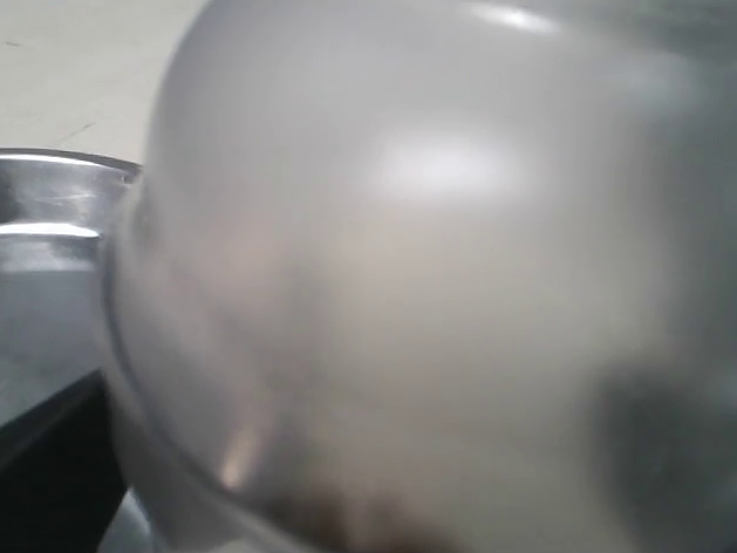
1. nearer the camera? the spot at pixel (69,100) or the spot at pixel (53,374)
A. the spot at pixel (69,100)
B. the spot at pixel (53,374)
B. the spot at pixel (53,374)
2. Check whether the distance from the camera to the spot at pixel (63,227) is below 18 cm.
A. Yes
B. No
B. No
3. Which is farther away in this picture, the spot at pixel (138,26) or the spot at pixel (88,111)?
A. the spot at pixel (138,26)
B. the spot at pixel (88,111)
A. the spot at pixel (138,26)
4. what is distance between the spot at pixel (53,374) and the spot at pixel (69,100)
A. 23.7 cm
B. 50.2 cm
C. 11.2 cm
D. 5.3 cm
A. 23.7 cm
